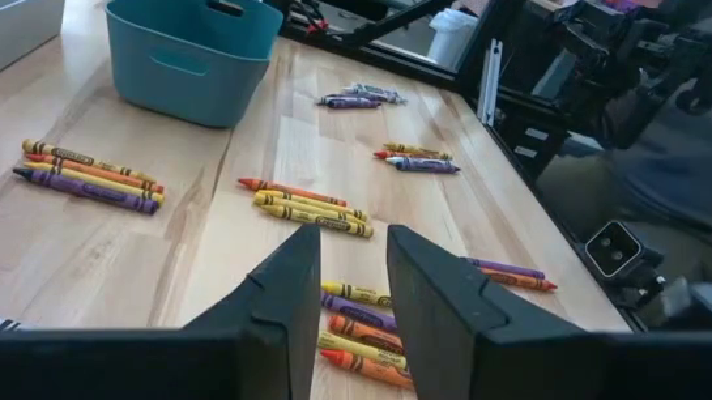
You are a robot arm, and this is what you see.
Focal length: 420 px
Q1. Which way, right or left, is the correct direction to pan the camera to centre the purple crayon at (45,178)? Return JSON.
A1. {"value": "left"}

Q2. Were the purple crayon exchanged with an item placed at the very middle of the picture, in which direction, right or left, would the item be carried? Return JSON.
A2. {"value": "left"}

